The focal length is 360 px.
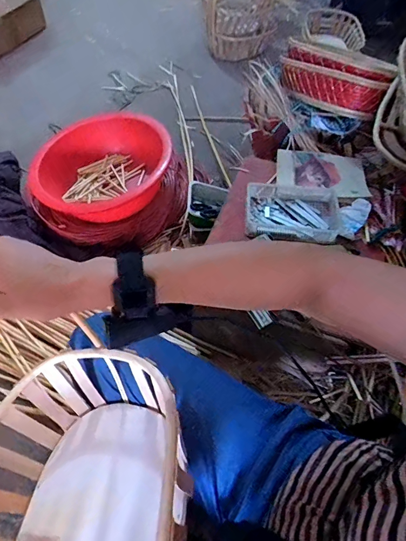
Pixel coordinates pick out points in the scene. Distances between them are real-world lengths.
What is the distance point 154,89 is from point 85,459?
174.6 cm

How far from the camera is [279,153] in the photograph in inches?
44.26

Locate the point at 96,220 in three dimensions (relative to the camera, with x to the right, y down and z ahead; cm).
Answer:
(-32.9, -15.4, 109.7)

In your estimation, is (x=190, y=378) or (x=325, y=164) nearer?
(x=190, y=378)

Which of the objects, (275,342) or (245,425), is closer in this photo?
(245,425)

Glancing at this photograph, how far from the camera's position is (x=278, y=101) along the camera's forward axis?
1147 millimetres

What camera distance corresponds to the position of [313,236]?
3.072 feet

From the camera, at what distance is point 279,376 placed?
0.95 meters

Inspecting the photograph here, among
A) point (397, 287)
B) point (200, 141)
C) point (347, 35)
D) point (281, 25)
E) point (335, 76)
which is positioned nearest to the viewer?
point (397, 287)

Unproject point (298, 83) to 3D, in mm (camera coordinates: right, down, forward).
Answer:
(316, -615, 1173)

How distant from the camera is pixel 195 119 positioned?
1665 mm

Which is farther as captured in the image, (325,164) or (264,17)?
(264,17)

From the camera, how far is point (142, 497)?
1.442ft

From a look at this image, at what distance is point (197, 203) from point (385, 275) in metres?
0.94

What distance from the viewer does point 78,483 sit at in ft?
1.55

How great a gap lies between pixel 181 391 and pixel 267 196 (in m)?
0.64

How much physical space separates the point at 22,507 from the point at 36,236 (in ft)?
2.56

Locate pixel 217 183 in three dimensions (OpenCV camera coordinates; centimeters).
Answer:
(6.0, -35.1, 143.1)

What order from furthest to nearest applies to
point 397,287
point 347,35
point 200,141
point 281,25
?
point 281,25
point 347,35
point 200,141
point 397,287

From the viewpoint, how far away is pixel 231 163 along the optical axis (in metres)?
1.54

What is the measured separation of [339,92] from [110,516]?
121.7 centimetres

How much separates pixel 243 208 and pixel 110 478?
0.70 meters

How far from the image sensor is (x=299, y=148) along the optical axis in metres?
1.16
